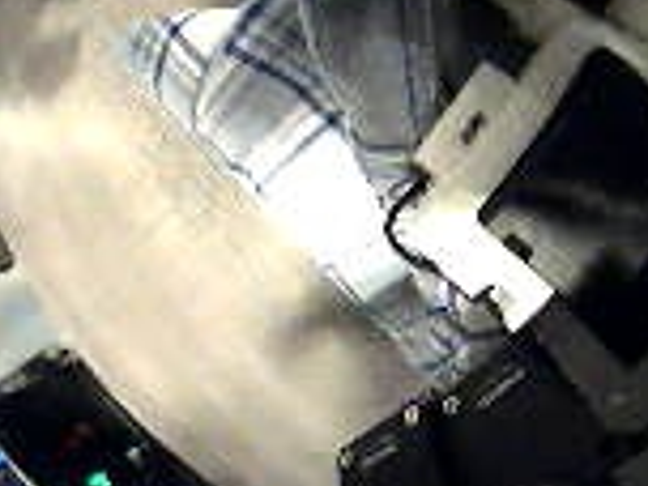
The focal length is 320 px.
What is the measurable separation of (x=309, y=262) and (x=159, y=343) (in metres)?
0.107

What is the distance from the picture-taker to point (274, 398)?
166mm

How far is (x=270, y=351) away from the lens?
155mm

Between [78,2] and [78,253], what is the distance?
14.2 cm

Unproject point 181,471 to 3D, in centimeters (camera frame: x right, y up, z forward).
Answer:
(-18.9, -31.4, 36.5)

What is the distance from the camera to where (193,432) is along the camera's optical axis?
0.644 ft

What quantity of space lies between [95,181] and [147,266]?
52 mm

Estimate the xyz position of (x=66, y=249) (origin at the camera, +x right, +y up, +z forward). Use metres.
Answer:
(-0.158, -0.008, 0.165)

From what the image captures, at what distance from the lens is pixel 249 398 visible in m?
0.171

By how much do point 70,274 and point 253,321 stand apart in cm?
12.9

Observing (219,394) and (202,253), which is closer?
(202,253)

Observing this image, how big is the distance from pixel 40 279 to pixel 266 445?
192 millimetres

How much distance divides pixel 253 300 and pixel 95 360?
0.495 ft

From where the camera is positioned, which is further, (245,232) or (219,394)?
(219,394)

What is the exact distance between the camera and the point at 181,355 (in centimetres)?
17.0

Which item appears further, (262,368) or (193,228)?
(262,368)

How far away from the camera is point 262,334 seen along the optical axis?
152 mm

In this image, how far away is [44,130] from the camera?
0.459 feet

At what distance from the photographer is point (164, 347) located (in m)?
0.171

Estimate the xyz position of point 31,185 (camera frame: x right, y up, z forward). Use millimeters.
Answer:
(-185, 31, 156)

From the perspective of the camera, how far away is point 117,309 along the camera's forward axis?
17.0 cm
